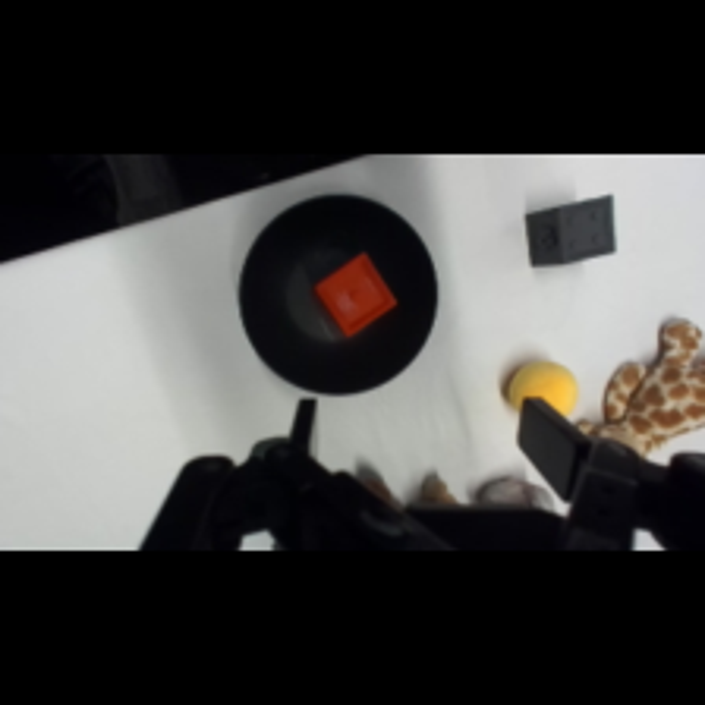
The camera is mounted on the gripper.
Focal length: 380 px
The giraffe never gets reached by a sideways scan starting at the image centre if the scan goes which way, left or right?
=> left
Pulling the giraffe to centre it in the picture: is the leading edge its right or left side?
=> left
